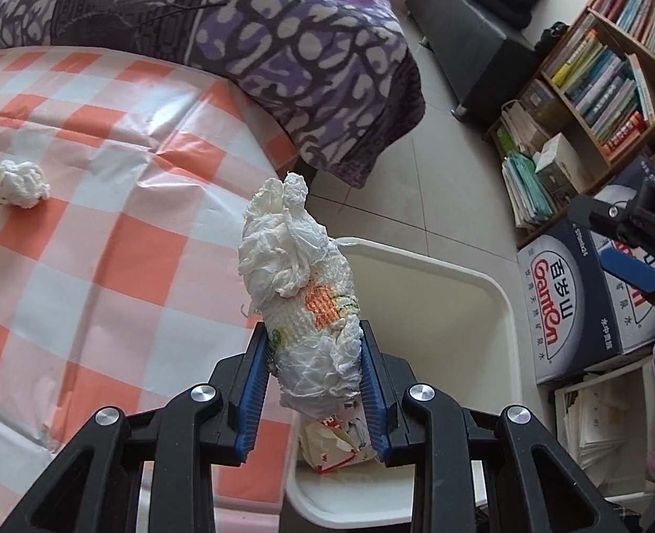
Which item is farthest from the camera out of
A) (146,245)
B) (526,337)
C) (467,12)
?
(467,12)

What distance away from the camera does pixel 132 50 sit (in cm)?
31.0

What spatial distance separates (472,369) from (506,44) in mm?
966

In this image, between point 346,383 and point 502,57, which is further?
point 502,57

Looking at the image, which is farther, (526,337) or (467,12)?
(467,12)

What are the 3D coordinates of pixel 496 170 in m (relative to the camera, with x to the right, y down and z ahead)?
(0.585, -0.323, 0.972)

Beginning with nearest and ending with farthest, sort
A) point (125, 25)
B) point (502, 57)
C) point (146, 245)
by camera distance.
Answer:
point (146, 245), point (125, 25), point (502, 57)

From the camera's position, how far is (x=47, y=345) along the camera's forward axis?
14.9 centimetres

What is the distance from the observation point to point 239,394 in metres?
0.08

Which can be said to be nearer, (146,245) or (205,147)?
(146,245)

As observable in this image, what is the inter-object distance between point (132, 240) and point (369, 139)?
0.35 m

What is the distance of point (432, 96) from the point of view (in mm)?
1069

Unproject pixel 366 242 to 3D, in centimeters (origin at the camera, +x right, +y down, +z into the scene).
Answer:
(3.3, -2.0, 27.1)

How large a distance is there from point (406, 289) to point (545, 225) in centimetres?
64.1

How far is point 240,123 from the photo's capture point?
311 millimetres

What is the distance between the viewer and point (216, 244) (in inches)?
8.88

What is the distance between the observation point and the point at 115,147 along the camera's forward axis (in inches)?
8.69

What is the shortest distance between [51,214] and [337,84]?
338mm

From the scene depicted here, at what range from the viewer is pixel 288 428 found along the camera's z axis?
0.595 ft

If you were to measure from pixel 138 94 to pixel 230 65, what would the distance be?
13.3cm

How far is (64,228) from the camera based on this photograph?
7.25 inches

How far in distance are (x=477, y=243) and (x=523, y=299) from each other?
194 mm

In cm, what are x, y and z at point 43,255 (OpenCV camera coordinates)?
(-20.7, -0.5, 17.0)
